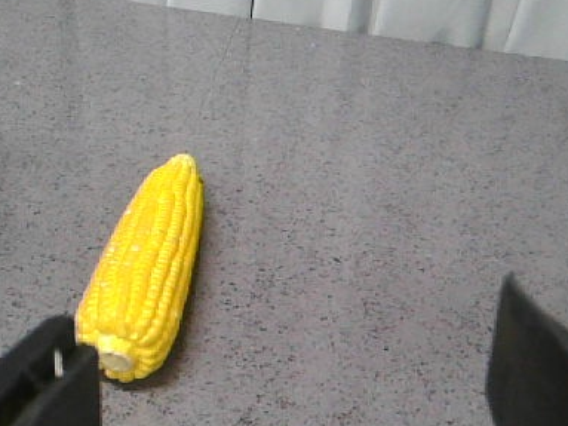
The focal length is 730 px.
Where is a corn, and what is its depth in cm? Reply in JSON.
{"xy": [134, 299], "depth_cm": 36.5}
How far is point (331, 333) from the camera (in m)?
0.422
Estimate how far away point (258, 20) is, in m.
0.779
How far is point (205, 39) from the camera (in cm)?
72.4
